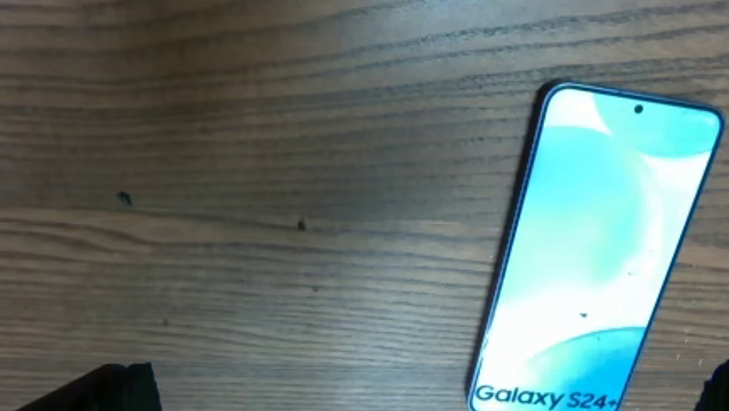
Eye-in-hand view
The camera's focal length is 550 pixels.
### Check whether the distance from the camera to the surface at x=467, y=128 is below 28 centimetres.
A. Yes
B. No
A

### Range to the surface at x=64, y=307?
A. 13.2 centimetres
B. 43.4 centimetres
C. 23.9 centimetres
C

### For this image, determine the depth of the surface at x=229, y=393.
A. 13.3 centimetres
B. 25.7 centimetres
C. 3.6 centimetres
D. 6.9 centimetres
B

### How far does the camera sit from the surface at x=645, y=101?
A. 20.0 centimetres
B. 43.2 centimetres
A

